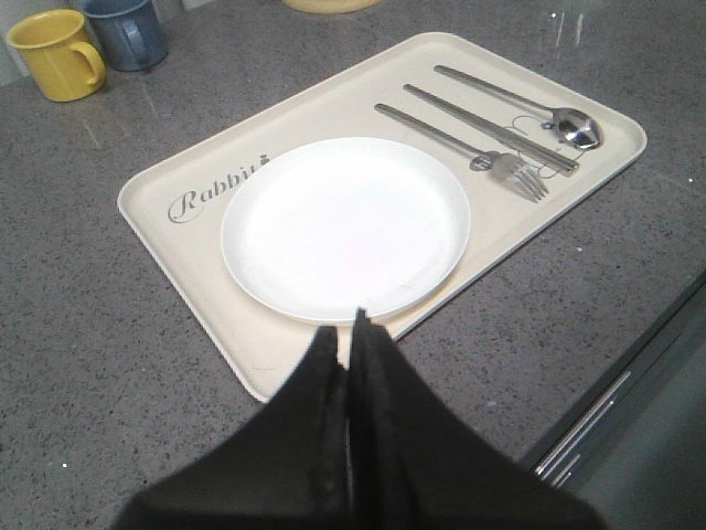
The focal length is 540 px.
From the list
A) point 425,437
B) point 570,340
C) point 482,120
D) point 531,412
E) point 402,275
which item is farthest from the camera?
point 482,120

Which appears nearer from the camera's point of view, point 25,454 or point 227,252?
point 25,454

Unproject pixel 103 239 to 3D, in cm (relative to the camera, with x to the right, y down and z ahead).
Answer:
(-20.0, -0.1, 43.4)

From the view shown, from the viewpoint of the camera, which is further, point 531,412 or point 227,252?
point 227,252

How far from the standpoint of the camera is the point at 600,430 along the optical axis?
311mm

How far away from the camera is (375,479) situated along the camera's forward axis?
7.3 centimetres

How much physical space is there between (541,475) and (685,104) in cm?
35.7

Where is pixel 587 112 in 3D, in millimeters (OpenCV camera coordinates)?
(205, -113, 479)

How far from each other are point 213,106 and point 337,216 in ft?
0.70

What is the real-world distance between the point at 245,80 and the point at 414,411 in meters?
0.55

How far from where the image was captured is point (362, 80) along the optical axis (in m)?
0.55

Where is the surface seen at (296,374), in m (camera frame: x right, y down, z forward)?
(-0.010, 0.023, 0.092)

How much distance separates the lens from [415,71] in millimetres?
549

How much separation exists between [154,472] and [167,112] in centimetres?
36.1

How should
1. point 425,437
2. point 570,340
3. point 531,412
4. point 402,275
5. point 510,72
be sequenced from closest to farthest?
point 425,437 → point 531,412 → point 570,340 → point 402,275 → point 510,72

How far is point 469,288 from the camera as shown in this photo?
0.37 meters

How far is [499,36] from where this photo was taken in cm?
58.1

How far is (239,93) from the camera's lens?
1.832 feet

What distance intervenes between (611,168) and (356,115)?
0.735ft

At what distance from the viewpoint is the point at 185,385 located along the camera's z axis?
34.0cm

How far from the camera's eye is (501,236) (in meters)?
0.40

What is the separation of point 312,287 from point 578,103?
0.970ft

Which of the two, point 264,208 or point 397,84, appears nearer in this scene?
point 264,208
